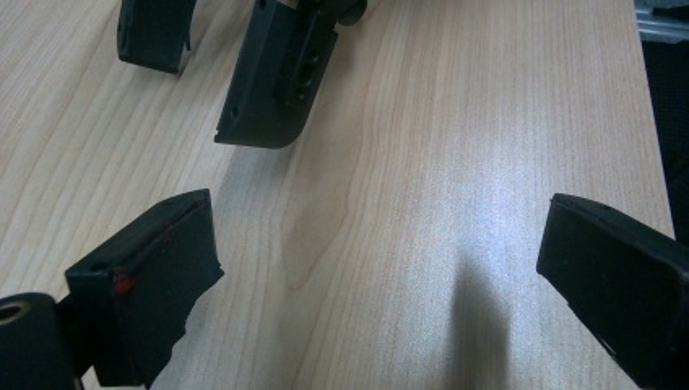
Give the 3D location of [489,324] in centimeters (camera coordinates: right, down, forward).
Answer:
(4.7, 4.2, 11.4)

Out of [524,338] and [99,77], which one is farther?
[99,77]

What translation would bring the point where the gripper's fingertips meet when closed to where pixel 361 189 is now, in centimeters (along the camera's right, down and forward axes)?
(-0.3, -1.0, 2.2)

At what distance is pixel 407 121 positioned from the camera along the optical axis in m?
0.148

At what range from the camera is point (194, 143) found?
14.6cm

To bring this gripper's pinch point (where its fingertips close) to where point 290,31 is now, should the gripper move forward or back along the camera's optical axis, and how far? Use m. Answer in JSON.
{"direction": "back", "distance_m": 0.022}

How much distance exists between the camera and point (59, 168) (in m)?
0.143

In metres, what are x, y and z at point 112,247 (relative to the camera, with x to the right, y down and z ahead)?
(-0.037, 0.008, 0.056)

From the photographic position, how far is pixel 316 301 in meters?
0.118

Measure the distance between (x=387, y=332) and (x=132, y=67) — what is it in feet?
0.535

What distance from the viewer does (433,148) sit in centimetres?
14.2

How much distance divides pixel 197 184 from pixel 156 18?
0.229 ft

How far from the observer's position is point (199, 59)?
0.543 ft

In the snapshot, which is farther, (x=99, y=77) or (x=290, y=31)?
(x=99, y=77)

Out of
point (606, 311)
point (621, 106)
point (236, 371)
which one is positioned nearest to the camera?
point (606, 311)

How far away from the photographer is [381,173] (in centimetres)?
13.8

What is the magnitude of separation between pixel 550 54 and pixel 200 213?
6.55 inches

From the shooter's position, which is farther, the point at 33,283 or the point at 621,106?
the point at 621,106

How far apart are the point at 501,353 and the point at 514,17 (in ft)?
0.506

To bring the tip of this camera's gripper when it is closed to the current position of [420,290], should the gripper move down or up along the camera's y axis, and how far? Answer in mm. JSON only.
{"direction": "down", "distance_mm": 25}

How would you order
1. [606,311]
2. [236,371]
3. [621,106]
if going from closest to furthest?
[606,311] < [236,371] < [621,106]

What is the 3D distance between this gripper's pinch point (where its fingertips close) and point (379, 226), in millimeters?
16

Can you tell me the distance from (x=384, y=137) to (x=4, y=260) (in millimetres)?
149

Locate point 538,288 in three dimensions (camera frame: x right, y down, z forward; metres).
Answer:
(0.065, 0.031, 0.118)

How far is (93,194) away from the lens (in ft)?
0.451

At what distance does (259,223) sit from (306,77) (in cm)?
5.7

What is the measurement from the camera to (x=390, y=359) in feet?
0.362
